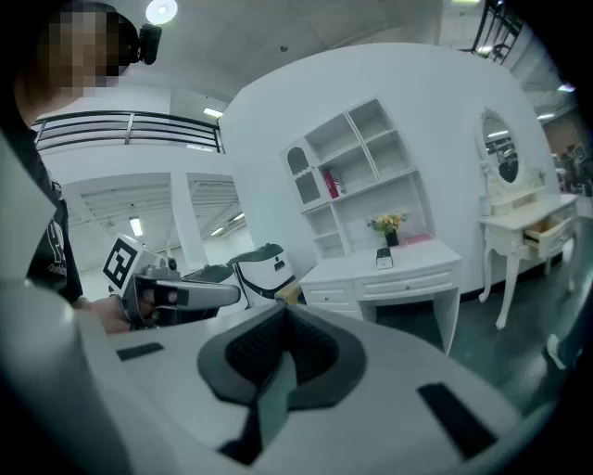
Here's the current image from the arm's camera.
Tell me the distance between the camera and the point at 329,269. -> 3.4 feet
distance camera the point at 258,172 -> 5.8 feet
Which one is more in the foreground, the point at 255,276 or the point at 345,328? -> the point at 345,328
what is the distance from camera to the point at 177,207 minus the distance to the point at 244,328 -> 4.4 feet
